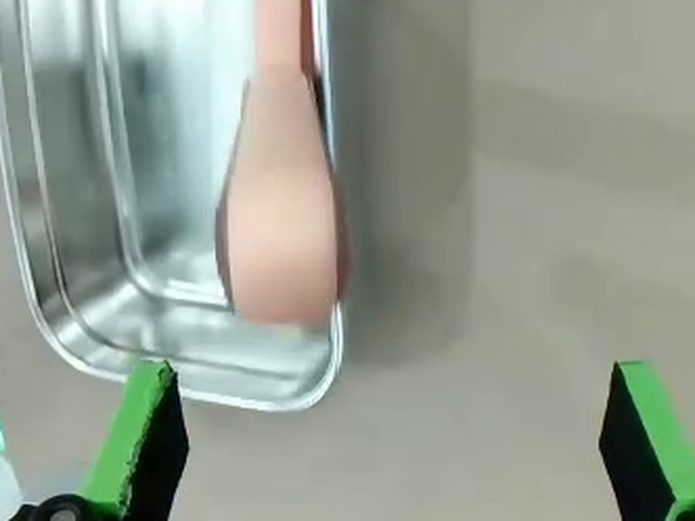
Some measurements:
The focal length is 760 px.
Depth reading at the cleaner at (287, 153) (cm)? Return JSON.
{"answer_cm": 18.2}
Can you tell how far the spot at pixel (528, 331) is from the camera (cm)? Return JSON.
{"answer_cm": 26.3}
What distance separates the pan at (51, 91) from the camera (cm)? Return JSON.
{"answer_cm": 26.3}
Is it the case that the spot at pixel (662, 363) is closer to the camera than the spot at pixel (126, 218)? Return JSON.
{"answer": true}
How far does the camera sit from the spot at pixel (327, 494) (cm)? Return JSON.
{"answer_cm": 32.5}
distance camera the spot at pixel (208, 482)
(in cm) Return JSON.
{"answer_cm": 34.9}
